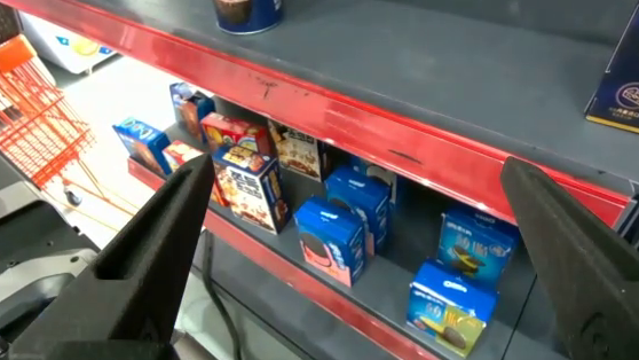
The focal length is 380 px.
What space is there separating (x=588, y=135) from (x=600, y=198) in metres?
0.04

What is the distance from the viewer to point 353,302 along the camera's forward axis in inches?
21.15

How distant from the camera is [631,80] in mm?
177

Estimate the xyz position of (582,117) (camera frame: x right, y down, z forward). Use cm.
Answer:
(14.8, -3.5, 20.3)

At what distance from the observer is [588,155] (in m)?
0.19

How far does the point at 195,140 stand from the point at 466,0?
708 mm

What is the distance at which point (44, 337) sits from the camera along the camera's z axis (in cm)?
6.6

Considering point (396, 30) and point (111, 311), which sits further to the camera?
point (396, 30)

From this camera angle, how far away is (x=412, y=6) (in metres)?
0.32

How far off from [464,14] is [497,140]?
0.477ft

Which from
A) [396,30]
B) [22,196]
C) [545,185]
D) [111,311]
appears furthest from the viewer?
[22,196]

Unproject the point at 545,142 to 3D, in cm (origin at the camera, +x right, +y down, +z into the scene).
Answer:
(12.1, -2.0, 19.5)

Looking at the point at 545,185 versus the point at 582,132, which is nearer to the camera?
the point at 545,185

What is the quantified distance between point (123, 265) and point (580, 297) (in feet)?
0.33

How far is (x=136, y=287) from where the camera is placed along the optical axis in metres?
0.07

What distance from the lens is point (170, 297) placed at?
90 millimetres

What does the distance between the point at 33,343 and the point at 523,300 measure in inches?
21.67

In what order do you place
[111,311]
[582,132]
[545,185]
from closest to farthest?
[111,311] < [545,185] < [582,132]

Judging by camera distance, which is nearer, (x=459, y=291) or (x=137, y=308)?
(x=137, y=308)

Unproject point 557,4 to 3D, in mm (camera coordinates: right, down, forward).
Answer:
(186, -137, 282)

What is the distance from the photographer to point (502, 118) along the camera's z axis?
0.698ft

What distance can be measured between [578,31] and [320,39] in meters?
0.19

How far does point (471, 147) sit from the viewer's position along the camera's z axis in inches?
8.24
